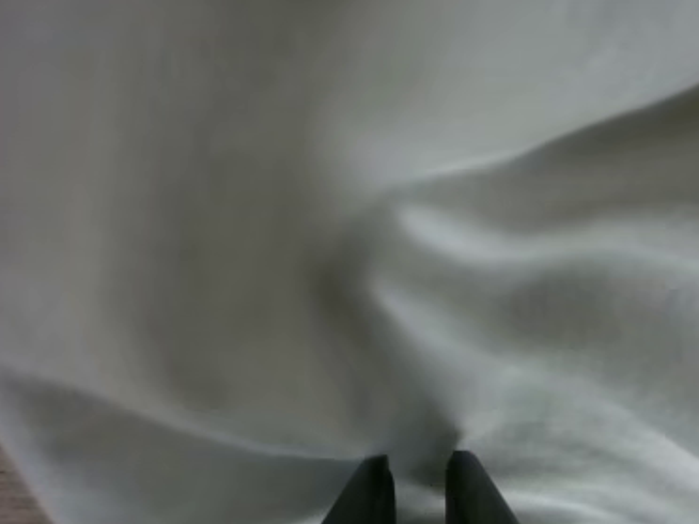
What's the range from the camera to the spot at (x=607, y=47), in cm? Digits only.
6.1

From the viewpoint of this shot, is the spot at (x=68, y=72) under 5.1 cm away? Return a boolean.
false

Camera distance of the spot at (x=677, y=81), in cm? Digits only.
6.3

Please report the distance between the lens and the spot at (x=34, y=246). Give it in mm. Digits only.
80

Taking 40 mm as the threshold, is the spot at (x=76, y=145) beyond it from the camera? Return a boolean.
true

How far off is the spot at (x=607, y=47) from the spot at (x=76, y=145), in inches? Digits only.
2.3

